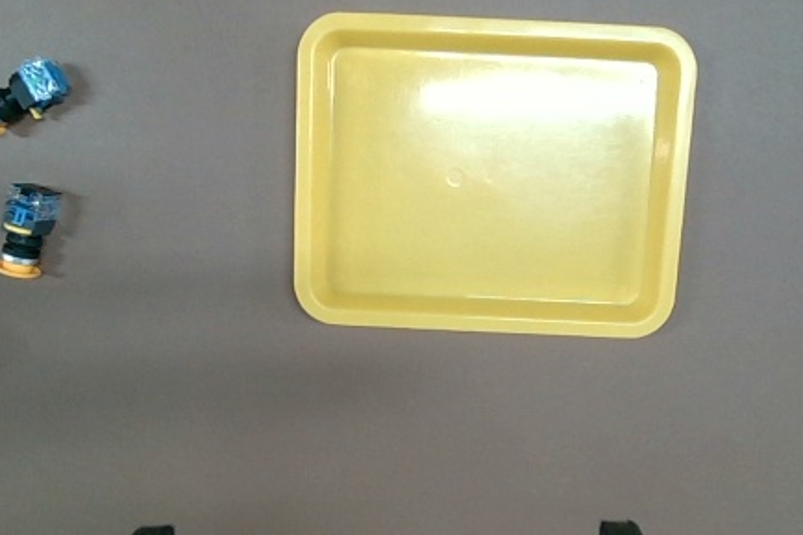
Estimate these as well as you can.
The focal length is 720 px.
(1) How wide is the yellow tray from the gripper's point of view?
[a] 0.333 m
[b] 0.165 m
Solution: a
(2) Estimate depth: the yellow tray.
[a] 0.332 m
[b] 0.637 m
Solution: b
